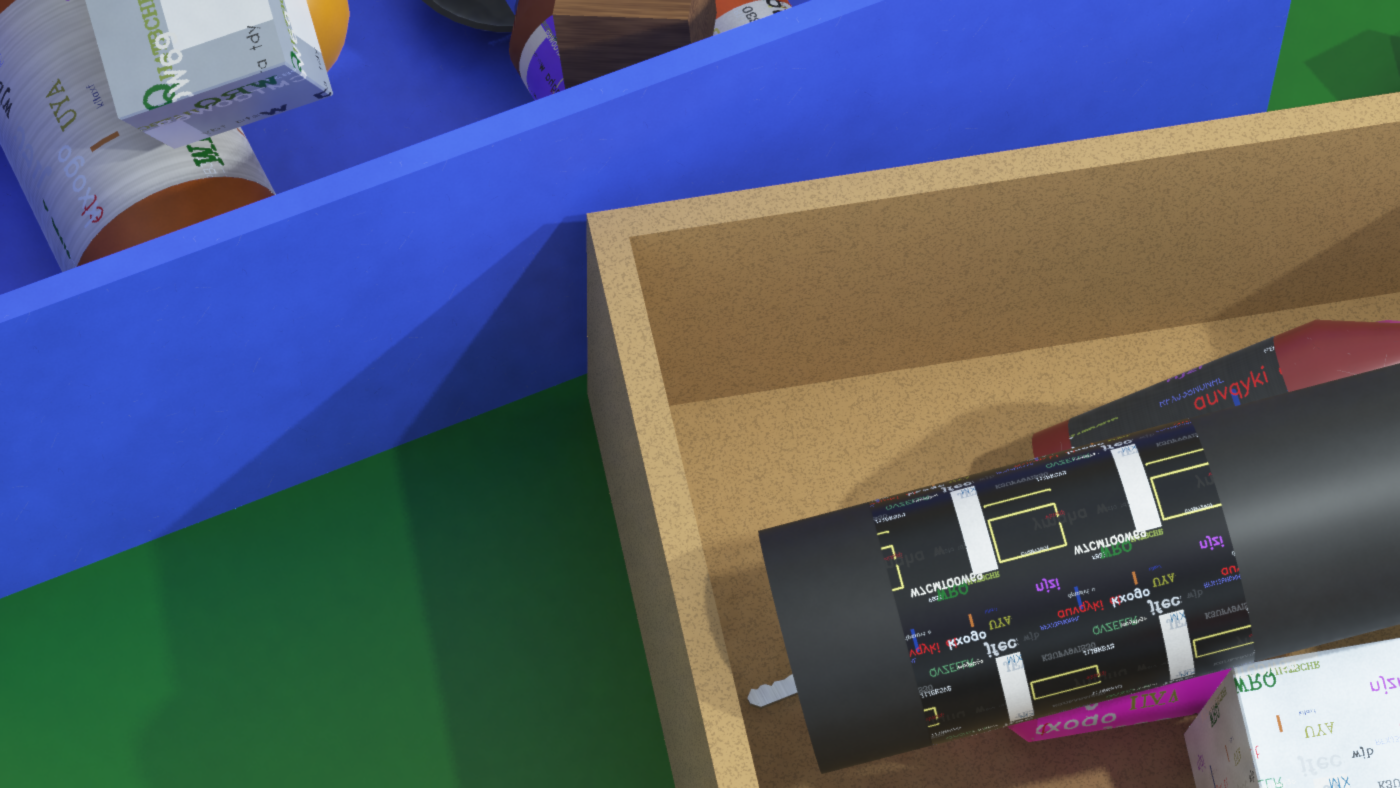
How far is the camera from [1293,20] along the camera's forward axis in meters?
1.719

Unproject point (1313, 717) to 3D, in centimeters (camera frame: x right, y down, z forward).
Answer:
(21.4, 11.3, 141.0)

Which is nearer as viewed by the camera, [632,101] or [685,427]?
[632,101]

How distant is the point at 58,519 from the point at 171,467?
4.6 centimetres

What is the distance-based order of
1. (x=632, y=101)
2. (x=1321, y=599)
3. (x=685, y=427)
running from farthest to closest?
(x=685, y=427) > (x=632, y=101) > (x=1321, y=599)

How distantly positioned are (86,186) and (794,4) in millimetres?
330

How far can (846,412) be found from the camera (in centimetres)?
159.9

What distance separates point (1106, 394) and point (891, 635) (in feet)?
0.875

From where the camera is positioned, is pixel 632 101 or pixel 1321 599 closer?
pixel 1321 599

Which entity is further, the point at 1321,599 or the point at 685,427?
the point at 685,427

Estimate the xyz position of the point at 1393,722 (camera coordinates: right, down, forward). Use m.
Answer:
(0.242, 0.115, 1.412)

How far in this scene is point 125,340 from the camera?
145.3 centimetres

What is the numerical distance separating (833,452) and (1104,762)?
0.555 ft

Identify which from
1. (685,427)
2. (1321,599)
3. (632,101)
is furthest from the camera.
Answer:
(685,427)

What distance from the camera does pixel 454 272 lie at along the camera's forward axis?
1.513 meters

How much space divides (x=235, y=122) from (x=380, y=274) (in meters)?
0.090

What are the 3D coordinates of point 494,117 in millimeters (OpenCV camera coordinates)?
(-75, -100, 1466)

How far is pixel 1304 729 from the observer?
4.621ft

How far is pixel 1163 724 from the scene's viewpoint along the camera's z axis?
59.93 inches

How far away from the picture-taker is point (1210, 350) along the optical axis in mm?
1619

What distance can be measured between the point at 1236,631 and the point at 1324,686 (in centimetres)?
5.5

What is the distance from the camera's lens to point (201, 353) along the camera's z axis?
148.0 centimetres

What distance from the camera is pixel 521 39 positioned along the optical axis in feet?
5.351
